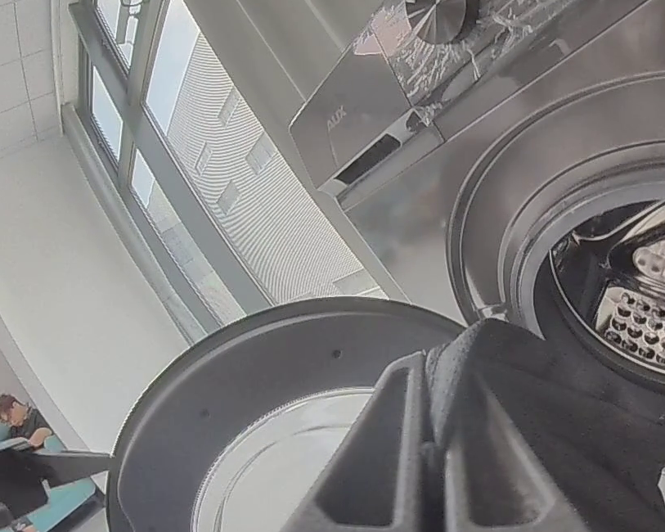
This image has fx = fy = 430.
How far does point (58,126) lie from the point of view of this shot? [m] Answer: 3.63 metres
How far does point (429,83) lie from the point of view of this shot? [m] Answer: 0.29 metres
Could you estimate how far point (83,212) is from the camera? [m] Answer: 3.66 metres
Which lies at a shorter distance from the camera: point (503,57) or point (45,36)? Answer: point (503,57)
need distance point (299,261) to point (429,83)
[m] Answer: 1.99 metres
Is point (56,68) nearer the camera than point (299,261), or is it the reverse? Answer: point (299,261)
